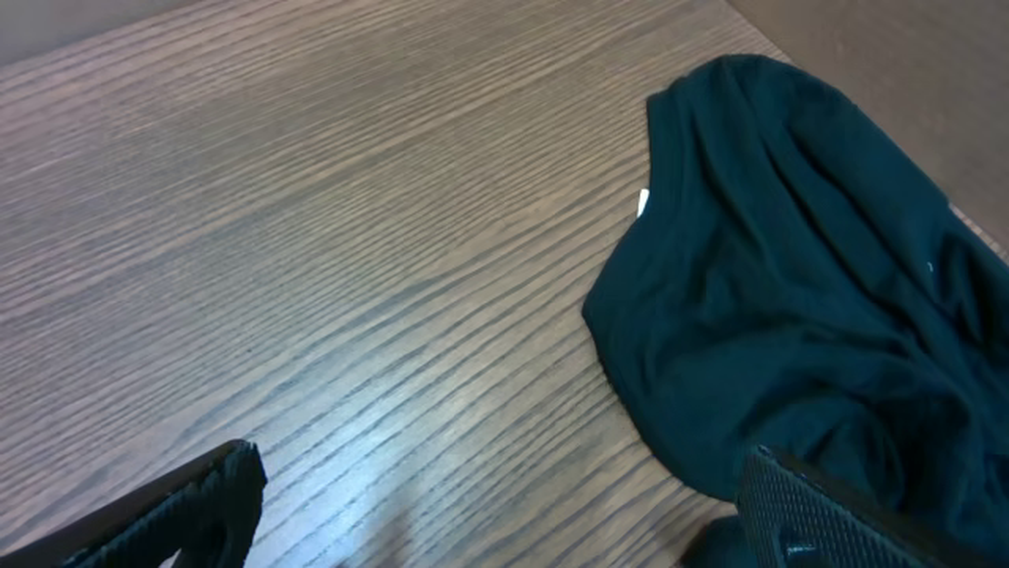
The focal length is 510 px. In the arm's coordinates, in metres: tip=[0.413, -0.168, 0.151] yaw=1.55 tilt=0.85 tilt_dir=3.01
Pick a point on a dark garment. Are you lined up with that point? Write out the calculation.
Dark garment: pixel (796, 305)
Spot straight below the gripper: (458, 490)
Offset right in the picture ≈ 0.177 m
Offset up in the picture ≈ 0.094 m
Picture right, in the arm's axes = (cos(yaw), sin(yaw)) = (cos(1.55), sin(1.55)) = (0.021, 1.000)
Picture up, in the arm's axes = (-sin(yaw), cos(yaw)) = (-1.000, 0.021)
Move = offset right · picture right + offset up · picture up = 0.177 · (0.021, 1.000) + 0.094 · (-1.000, 0.021) = (-0.090, 0.179) m
New position = tip + move = (0.413, -0.168) + (-0.090, 0.179) = (0.323, 0.011) m
Length of the move = √((-0.090)² + 0.179²) = 0.200 m
Lined up (within 0.02 m)? 0.200 ≥ 0.02, so no
